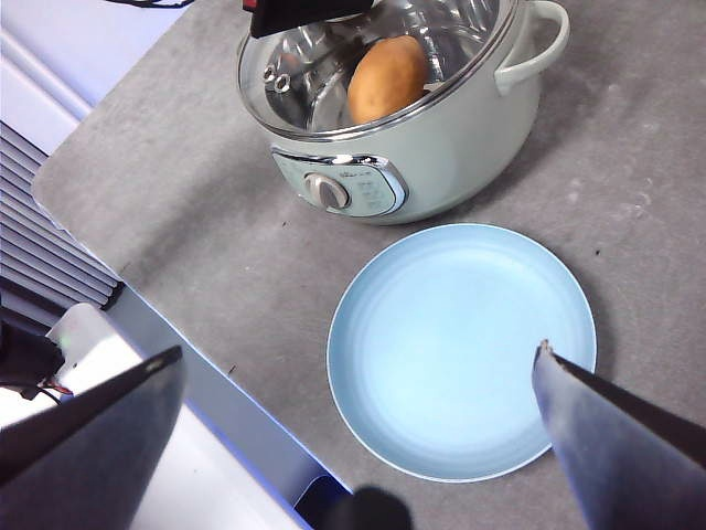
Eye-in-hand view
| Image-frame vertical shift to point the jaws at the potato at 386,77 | Up |
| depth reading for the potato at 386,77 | 421 mm |
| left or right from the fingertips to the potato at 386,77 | Right |
